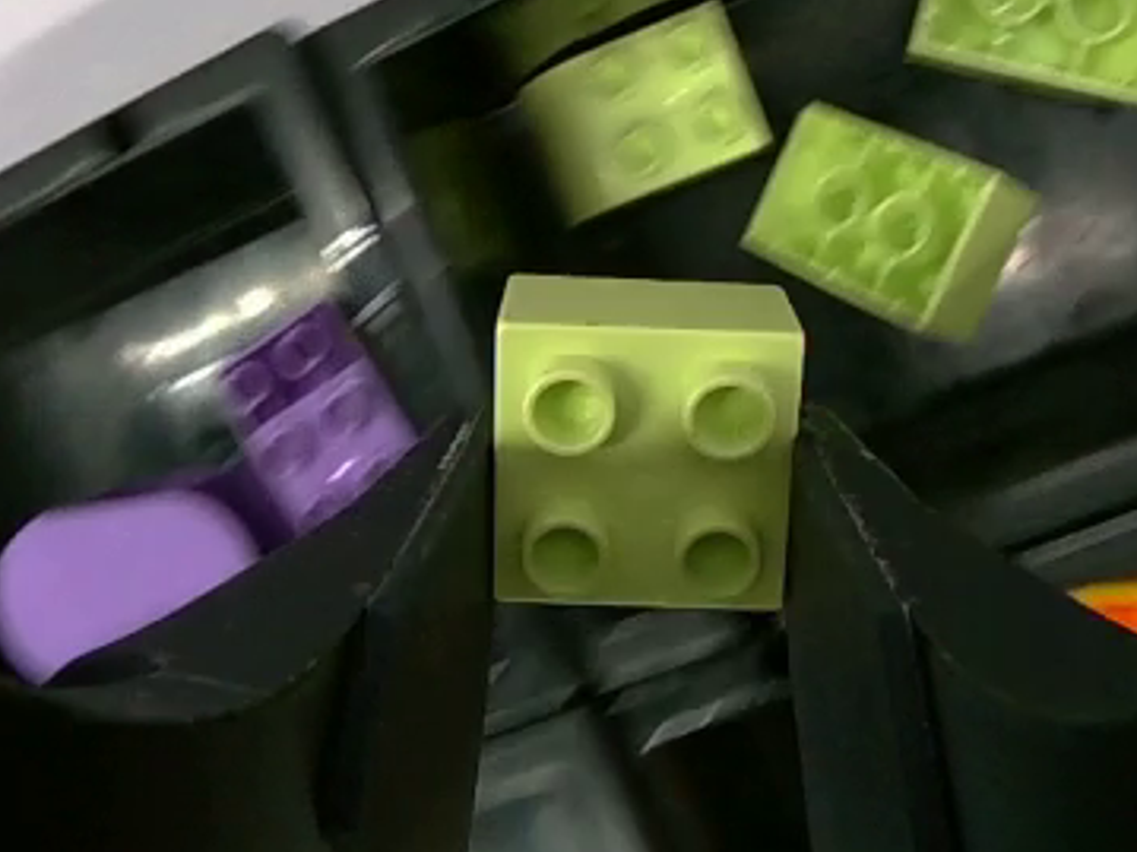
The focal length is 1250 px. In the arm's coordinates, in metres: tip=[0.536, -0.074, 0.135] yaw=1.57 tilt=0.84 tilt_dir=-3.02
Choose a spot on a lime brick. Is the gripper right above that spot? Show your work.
Lime brick: at (644, 394)
Where the gripper would land: (638, 435)
Offset right in the image ≈ 0.004 m
Offset up in the image ≈ 0.007 m
Image right, in the arm's axes = (cos(yaw), sin(yaw)) = (cos(1.57), sin(1.57)) = (0.001, 1.000)
Image up, in the arm's axes = (-sin(yaw), cos(yaw)) = (-1.000, 0.001)
Move = offset right · image right + offset up · image up = 0.004 · (0.001, 1.000) + 0.007 · (-1.000, 0.001) = (-0.007, 0.004) m
Goal = tip + move = (0.536, -0.074) + (-0.007, 0.004) = (0.529, -0.070) m
Length of the move = √((-0.007)² + 0.004²) = 0.008 m
Lined up (within 0.02 m)? 0.008 < 0.02, so yes
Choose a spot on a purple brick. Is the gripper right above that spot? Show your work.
Purple brick: at (321, 426)
Where the gripper would land: (638, 435)
Offset right in the image ≈ -0.084 m
Offset up in the image ≈ -0.016 m
Image right, in the arm's axes = (cos(yaw), sin(yaw)) = (cos(1.57), sin(1.57)) = (0.001, 1.000)
Image up, in the arm's axes = (-sin(yaw), cos(yaw)) = (-1.000, 0.001)
Move = offset right · image right + offset up · image up = -0.084 · (0.001, 1.000) + (-0.016) · (-1.000, 0.001) = (0.016, -0.084) m
Goal = tip + move = (0.536, -0.074) + (0.016, -0.084) = (0.552, -0.158) m
Length of the move = √(0.016² + (-0.084)²) = 0.086 m
Lined up (within 0.02 m)? 0.086 ≥ 0.02, so no
